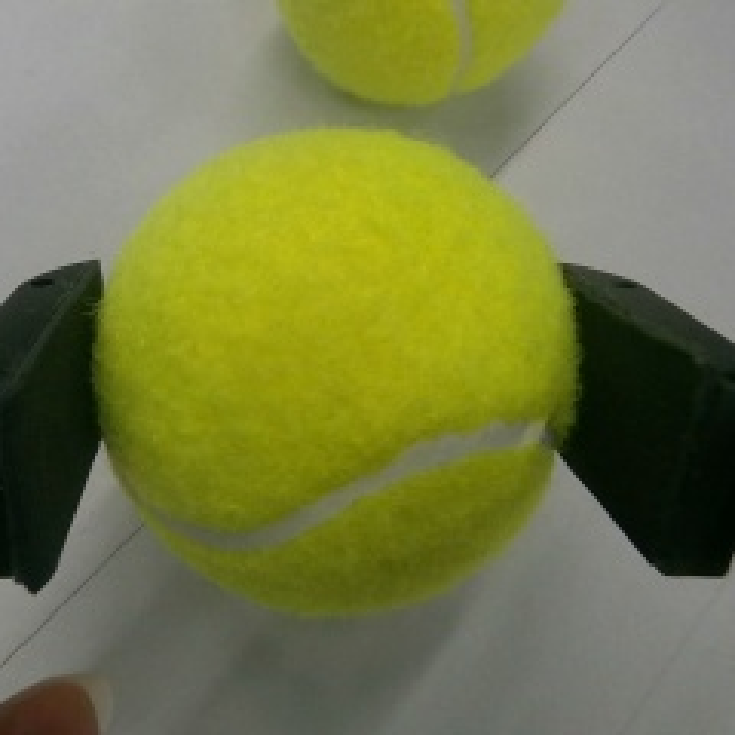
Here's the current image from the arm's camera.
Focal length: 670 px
Prompt: I'm curious how wide the tennis ball at [332, 356] is. Measure in mm. No need to be exact.
Response: Looks like 65 mm.

